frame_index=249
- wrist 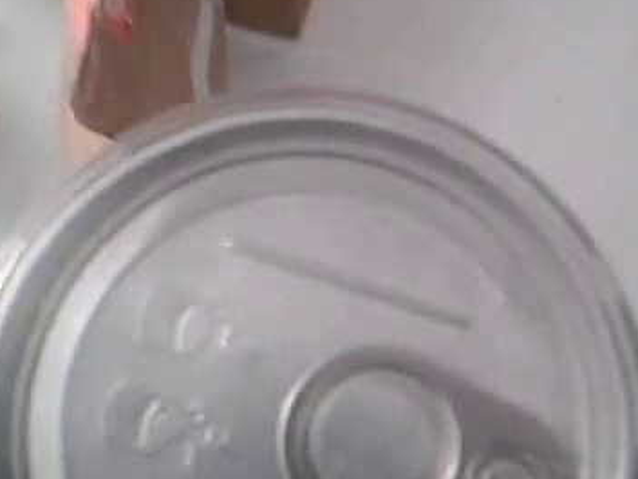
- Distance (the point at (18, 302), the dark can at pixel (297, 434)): 0.033 meters
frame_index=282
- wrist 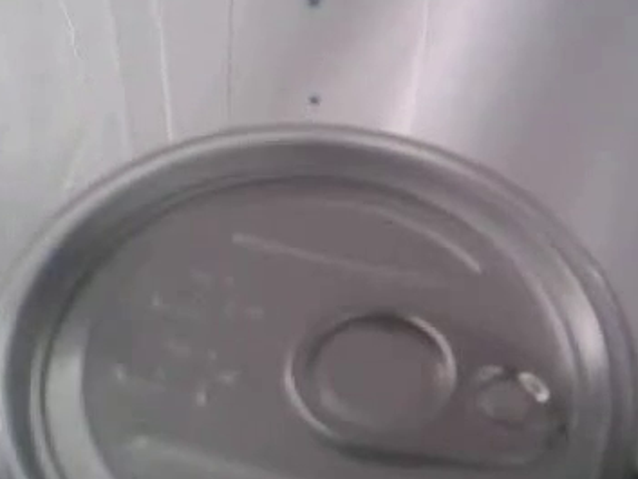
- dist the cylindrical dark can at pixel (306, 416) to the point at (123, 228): 0.029 meters
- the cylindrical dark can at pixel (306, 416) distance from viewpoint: 0.095 meters
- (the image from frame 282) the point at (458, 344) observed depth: 0.098 meters
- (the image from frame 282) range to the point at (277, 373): 0.097 meters
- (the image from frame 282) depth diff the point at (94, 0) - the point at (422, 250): 0.584 meters
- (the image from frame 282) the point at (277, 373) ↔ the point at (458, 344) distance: 0.020 meters
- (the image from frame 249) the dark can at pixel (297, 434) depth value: 0.094 meters
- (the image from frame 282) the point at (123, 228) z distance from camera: 0.100 meters
